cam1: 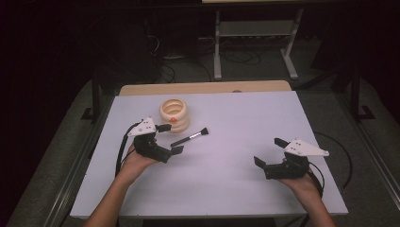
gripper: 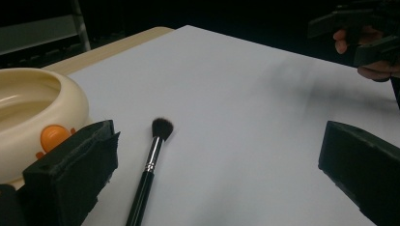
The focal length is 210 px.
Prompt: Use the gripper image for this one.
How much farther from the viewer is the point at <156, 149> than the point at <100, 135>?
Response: Around 15.6 centimetres

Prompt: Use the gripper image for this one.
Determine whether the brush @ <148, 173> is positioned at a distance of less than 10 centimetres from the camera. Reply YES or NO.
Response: NO

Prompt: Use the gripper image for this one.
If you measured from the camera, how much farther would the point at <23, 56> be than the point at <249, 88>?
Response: Around 133.0 centimetres

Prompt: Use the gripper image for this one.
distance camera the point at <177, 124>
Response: Around 28.0 centimetres

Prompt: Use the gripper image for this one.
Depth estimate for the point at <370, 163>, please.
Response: Around 6.8 centimetres

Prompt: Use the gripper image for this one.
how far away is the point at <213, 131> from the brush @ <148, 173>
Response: Around 10.6 centimetres

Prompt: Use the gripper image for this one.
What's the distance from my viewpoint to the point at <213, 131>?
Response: Around 27.7 centimetres

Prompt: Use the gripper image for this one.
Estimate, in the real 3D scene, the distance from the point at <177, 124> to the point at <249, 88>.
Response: Around 15.7 centimetres

